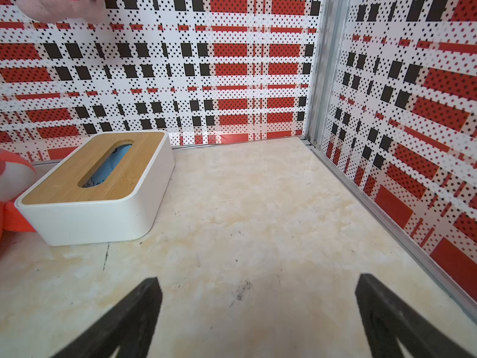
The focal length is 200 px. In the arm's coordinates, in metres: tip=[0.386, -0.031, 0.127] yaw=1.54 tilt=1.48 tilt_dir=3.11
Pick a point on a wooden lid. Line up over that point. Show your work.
Wooden lid: at (97, 187)
Where the gripper would land: below the image
Error right in the image ≈ -0.189 m
Error up in the image ≈ 0.142 m
Image right, in the arm's axes = (cos(yaw), sin(yaw)) = (cos(1.54), sin(1.54)) = (0.031, 1.000)
Image up, in the arm's axes = (-sin(yaw), cos(yaw)) = (-1.000, 0.031)
Move = error right · image right + error up · image up = -0.189 · (0.031, 1.000) + 0.142 · (-1.000, 0.031) = (-0.148, -0.185) m
Target = tip + move = (0.386, -0.031) + (-0.148, -0.185) = (0.238, -0.216) m
Length of the move = √((-0.148)² + (-0.185)²) = 0.237 m
Lined up before the move (within 0.02 m)? 0.237 ≥ 0.02, so no
